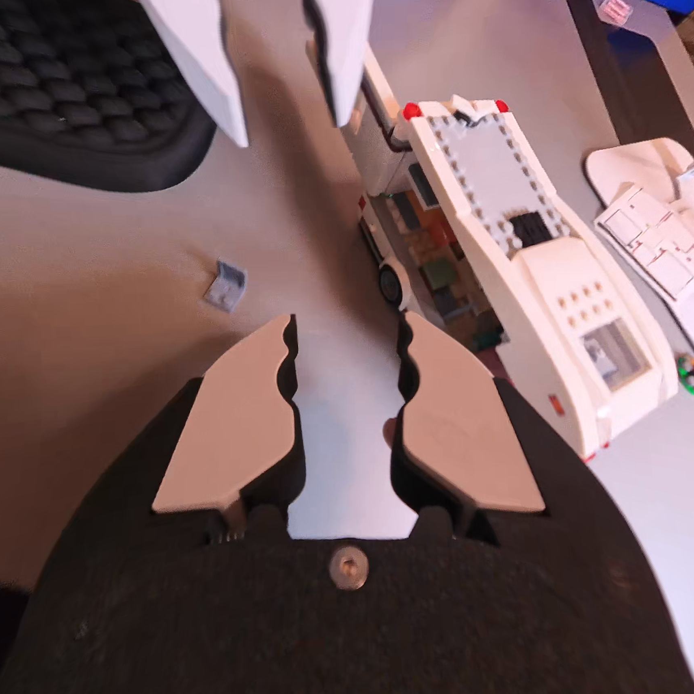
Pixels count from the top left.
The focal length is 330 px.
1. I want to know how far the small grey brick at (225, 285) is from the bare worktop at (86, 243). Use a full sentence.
The segment joining the small grey brick at (225, 285) and the bare worktop at (86, 243) has a length of 7.1 cm.
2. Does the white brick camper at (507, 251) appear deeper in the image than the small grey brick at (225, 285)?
Nope
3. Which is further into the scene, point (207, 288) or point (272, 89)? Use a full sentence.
Seen from the camera, of point (207, 288) and point (272, 89) the further one is point (272, 89).
